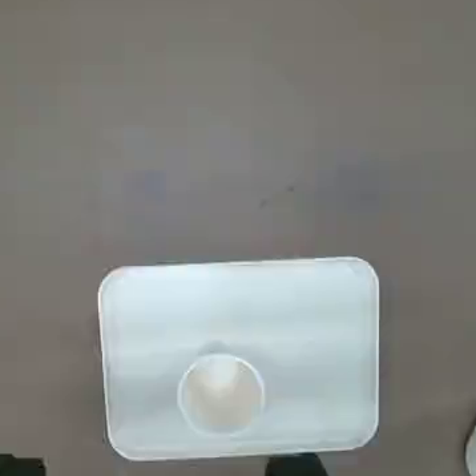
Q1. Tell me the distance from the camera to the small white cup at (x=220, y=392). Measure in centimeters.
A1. 57.8 cm from the camera.

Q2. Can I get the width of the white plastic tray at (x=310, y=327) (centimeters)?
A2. roughly 30.5 cm

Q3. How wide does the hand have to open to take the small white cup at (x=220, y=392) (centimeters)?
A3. About 9.7 cm.

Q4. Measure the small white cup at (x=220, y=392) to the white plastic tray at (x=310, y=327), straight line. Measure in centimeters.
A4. Estimated: 12.4 cm.

